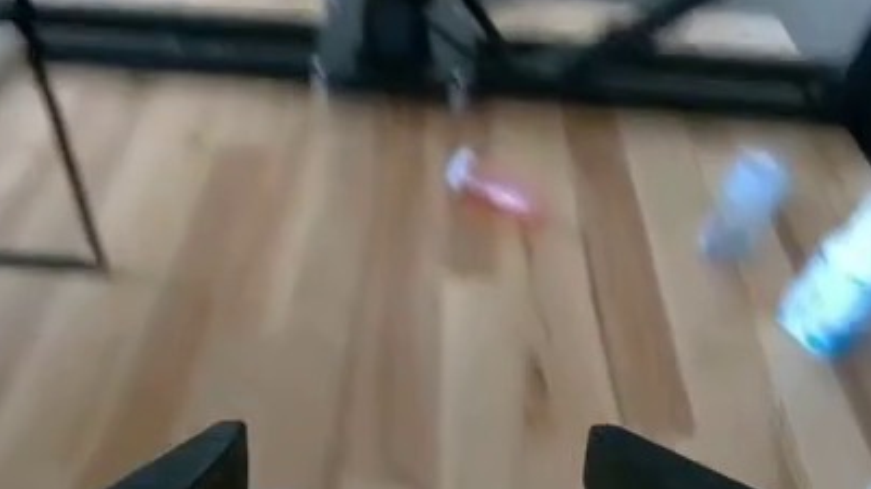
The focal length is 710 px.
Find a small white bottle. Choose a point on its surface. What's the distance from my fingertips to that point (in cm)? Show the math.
Where the fingertips would meet: at (432, 459), depth: about 11.0 cm
Small white bottle: at (756, 185), depth: about 40.3 cm
Forward = object depth - fingertip depth = 40.3 - 11.0 = 29.3 cm
Right of the fingertips: about 21.5 cm
Down from the fingertips: about -10.6 cm
Straight-line distance = sqrt(forward^2 + right^2 + down^2) = sqrt(29.3^2 + 21.5^2 + (-10.6)^2) = 37.9 cm
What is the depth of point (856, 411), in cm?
36.9
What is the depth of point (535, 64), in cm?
54.2
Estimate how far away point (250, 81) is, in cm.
55.9
